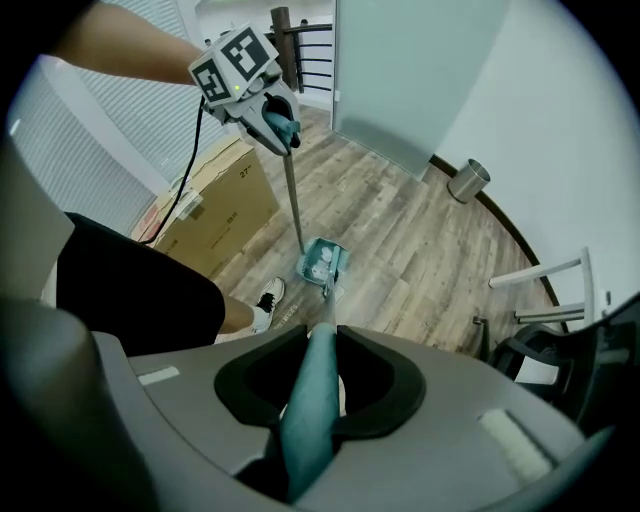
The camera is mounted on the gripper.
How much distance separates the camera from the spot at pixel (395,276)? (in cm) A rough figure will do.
79 cm
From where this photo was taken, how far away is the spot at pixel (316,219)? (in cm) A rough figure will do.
91 cm
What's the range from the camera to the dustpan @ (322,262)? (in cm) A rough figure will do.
81 cm
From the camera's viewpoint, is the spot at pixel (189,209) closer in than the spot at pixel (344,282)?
yes
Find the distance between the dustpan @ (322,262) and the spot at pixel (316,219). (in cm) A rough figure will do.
28 cm
